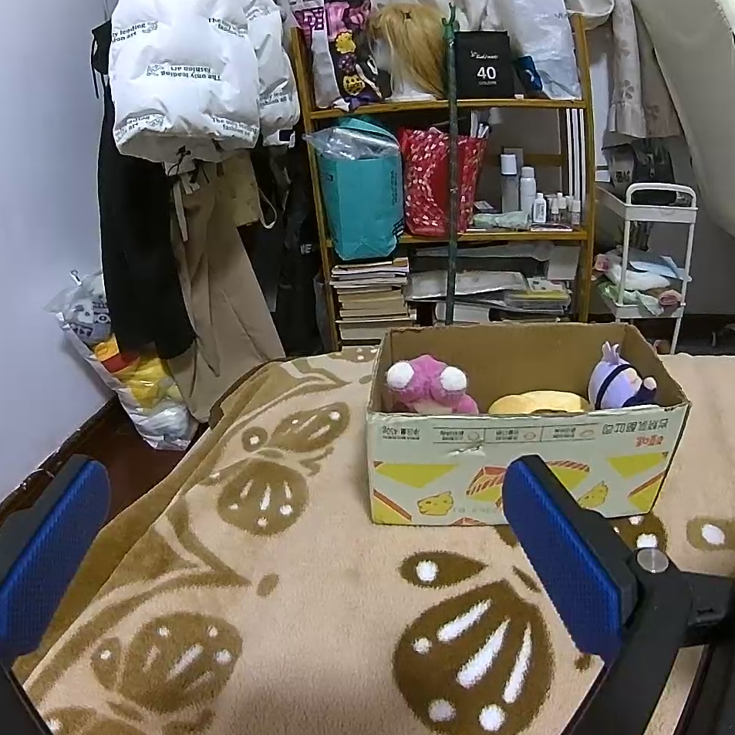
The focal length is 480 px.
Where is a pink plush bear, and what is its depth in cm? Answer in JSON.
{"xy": [426, 386], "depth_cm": 35.5}
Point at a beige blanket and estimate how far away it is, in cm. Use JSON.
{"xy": [251, 650], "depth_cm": 27.6}
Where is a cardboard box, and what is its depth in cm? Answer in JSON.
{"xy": [435, 469], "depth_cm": 31.8}
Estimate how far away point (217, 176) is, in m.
1.069
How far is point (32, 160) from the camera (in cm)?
97.9
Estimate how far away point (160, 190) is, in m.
0.980
